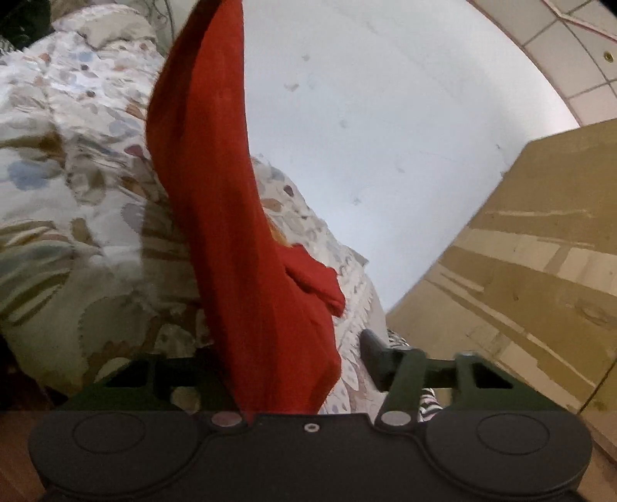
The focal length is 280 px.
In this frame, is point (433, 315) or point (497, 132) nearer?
point (433, 315)

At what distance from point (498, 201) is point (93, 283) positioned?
5.795ft

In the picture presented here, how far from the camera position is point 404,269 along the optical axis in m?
1.615

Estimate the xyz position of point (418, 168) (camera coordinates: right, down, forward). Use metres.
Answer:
(0.623, -0.568, 1.534)

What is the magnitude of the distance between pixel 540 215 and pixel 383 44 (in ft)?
4.564

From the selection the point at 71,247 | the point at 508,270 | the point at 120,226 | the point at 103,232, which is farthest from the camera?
the point at 508,270

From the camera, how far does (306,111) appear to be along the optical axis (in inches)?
59.07

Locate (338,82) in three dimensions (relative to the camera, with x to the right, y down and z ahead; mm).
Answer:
(160, -1089, 1468)

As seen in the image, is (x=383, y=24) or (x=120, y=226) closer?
(x=120, y=226)

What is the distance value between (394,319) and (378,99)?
1284 mm

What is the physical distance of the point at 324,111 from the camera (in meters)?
1.499

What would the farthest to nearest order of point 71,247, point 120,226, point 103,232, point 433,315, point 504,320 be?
1. point 433,315
2. point 504,320
3. point 120,226
4. point 103,232
5. point 71,247

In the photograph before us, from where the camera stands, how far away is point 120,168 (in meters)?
0.275

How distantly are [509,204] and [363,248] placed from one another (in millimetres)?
870

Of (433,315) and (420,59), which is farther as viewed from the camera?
(420,59)

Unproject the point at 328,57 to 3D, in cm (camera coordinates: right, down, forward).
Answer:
(10.1, -128.3, 143.9)

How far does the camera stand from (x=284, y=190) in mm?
806

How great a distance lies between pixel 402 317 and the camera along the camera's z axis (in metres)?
1.463

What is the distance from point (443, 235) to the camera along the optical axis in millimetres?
1582

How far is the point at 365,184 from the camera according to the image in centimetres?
155.6

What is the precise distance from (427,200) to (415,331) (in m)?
0.768

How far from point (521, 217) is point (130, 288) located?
4.741ft

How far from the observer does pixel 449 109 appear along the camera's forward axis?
1.465 m
